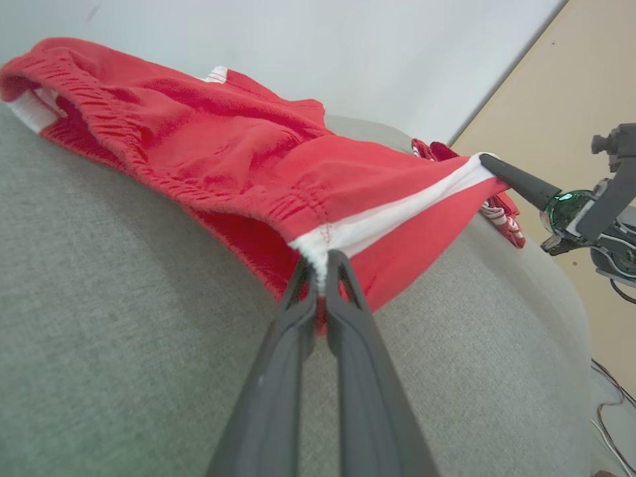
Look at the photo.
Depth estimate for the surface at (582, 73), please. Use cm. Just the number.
92.2
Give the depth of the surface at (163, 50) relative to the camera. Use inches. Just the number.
14.5
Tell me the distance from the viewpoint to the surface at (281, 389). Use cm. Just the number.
6.1
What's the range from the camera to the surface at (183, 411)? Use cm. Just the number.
9.5
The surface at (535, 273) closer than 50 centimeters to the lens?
Yes
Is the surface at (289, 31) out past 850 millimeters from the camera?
No
